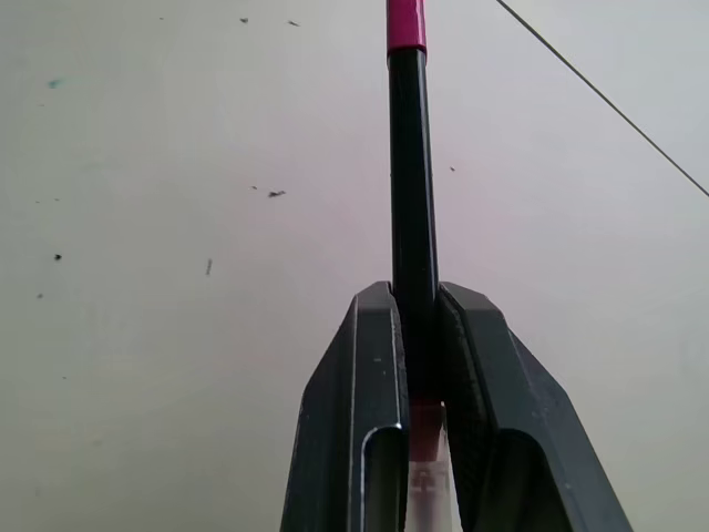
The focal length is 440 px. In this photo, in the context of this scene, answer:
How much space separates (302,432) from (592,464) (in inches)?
1.52

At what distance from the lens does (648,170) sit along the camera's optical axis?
0.21 metres

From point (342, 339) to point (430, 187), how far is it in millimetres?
40

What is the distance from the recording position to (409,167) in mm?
93

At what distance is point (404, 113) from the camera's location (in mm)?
96

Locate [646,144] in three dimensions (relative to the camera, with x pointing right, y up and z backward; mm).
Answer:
(148, 60, -214)

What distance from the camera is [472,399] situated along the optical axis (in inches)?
2.51

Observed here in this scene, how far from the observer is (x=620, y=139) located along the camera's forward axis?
21.2 cm

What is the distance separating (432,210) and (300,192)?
79mm

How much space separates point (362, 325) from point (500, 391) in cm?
2.3

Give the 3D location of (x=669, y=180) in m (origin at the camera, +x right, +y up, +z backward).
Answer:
(0.155, 0.041, -0.209)

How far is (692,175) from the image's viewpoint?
21.3 centimetres

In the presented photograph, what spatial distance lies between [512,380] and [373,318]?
24 millimetres

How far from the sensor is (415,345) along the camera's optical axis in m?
0.09

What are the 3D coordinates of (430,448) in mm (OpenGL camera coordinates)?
(15, -35, -83)

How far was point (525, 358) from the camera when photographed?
0.223 ft

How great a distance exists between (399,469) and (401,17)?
96 millimetres

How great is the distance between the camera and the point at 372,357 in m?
0.07
